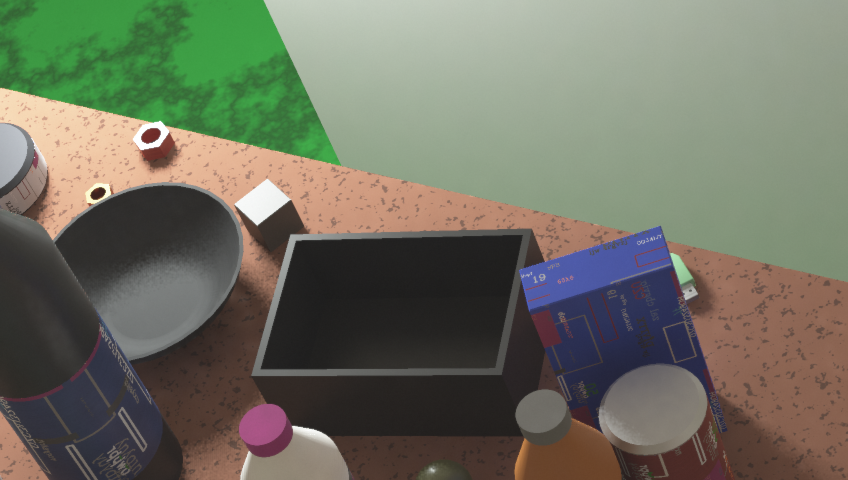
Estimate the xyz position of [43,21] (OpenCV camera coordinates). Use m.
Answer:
(-0.522, -0.300, 3.407)

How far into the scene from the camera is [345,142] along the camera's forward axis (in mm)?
2463

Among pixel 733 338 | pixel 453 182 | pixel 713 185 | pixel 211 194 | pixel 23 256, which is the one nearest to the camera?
pixel 23 256

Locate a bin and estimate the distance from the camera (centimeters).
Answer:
(402, 327), 172.9 centimeters

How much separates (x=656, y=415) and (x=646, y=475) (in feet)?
0.12

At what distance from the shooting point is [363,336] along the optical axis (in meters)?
1.73

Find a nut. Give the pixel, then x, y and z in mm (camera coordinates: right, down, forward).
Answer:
(151, 135), at (-210, -81, 1916)

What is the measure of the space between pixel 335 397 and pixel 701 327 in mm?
249

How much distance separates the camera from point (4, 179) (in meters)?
1.89

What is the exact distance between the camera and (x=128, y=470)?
165.7 cm

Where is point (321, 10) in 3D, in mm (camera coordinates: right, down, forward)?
(-95, -212, 2291)

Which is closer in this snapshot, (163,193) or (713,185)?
(163,193)

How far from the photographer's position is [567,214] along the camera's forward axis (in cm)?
237.3

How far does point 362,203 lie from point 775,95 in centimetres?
42.9

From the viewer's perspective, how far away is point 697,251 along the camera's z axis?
5.584 feet

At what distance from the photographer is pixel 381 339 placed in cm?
172.8

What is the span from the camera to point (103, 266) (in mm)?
1835

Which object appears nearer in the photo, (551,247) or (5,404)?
(5,404)

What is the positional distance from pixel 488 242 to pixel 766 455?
24.0cm
